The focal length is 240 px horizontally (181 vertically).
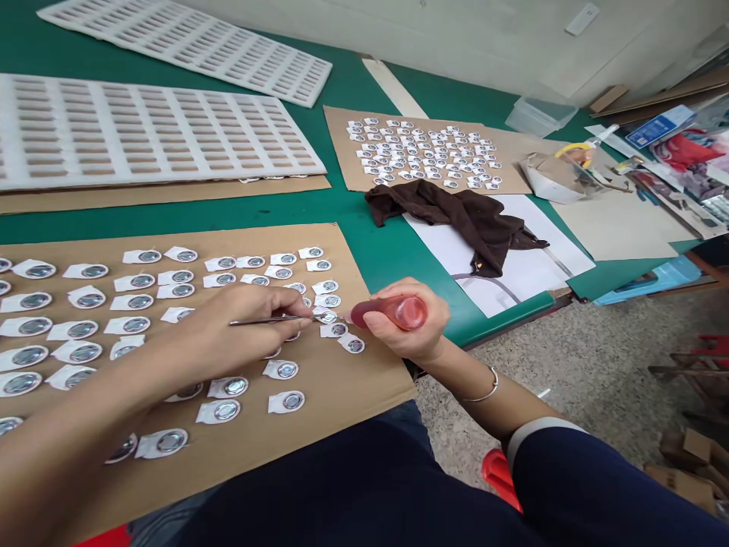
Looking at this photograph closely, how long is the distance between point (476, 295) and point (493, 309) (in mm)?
36

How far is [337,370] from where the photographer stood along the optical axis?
0.249 metres

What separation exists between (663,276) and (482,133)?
178.2cm

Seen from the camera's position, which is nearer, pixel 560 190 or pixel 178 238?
pixel 178 238

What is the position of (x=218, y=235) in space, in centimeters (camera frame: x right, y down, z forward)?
(-18.1, -6.4, 31.5)

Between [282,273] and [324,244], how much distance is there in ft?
0.255

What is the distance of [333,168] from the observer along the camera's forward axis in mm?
424

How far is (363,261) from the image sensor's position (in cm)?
33.8

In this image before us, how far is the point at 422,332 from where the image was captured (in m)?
0.201

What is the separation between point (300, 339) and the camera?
26.2cm

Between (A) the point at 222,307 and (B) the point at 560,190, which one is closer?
(A) the point at 222,307

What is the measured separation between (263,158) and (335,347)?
380 millimetres

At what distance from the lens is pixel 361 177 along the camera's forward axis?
0.423m

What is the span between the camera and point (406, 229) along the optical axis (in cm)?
39.1

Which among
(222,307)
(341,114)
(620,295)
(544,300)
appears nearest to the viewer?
(222,307)

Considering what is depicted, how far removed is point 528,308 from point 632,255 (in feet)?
1.443

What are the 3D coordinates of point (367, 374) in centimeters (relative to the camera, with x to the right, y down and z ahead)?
(0.4, 14.1, 25.2)

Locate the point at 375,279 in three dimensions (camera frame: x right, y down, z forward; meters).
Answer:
(0.017, 0.010, 0.326)

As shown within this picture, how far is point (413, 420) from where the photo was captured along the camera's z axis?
0.396 metres

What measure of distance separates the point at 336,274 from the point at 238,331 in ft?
0.559

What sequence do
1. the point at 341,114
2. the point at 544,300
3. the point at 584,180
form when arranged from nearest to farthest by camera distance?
1. the point at 544,300
2. the point at 341,114
3. the point at 584,180

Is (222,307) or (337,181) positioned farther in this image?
(337,181)

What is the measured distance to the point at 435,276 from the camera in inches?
13.71
